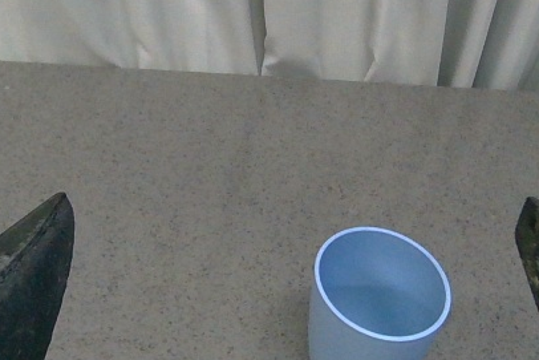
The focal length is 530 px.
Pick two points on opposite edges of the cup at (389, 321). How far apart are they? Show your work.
Physical span ≈ 7.5 cm
Opposite edges: (310, 313), (443, 328)
Span in pixels = sqrt((443 - 310)^2 + (328 - 313)^2) = 134 px
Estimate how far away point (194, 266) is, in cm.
43.4
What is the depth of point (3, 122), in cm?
58.7
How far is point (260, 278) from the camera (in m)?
0.427
